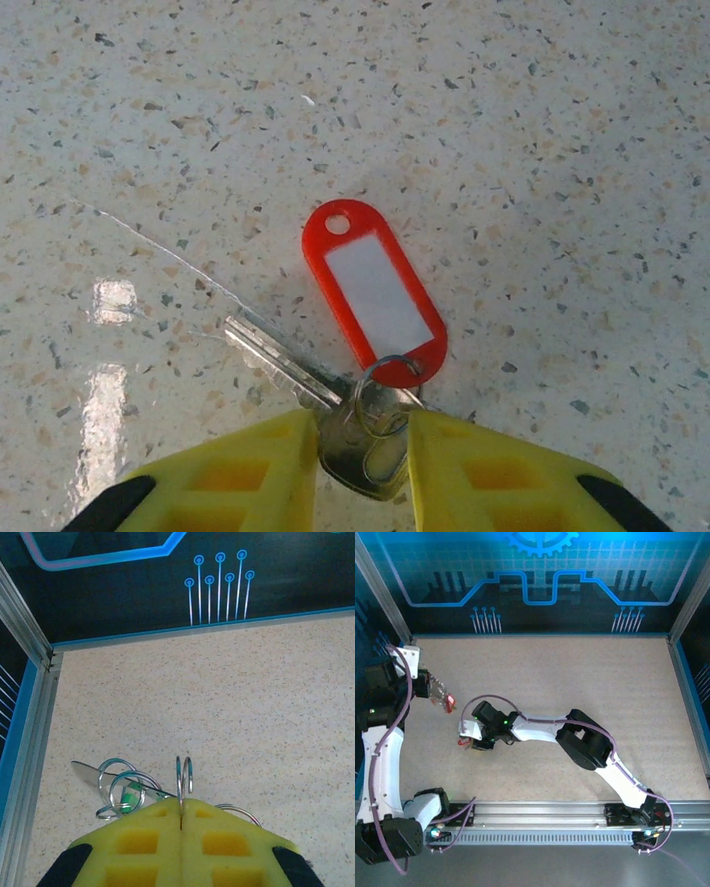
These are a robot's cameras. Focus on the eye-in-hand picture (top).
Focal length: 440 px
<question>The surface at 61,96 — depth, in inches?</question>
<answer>About 4.5 in.</answer>
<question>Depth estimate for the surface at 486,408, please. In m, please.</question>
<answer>It's roughly 0.100 m from the lens.</answer>
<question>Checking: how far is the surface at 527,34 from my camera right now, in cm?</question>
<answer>Approximately 13.0 cm.</answer>
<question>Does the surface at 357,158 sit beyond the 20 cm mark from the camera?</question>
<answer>No</answer>
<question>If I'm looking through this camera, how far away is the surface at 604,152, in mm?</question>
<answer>Close to 121 mm.</answer>
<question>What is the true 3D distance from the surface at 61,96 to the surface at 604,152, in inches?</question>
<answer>Just about 5.8 in.</answer>
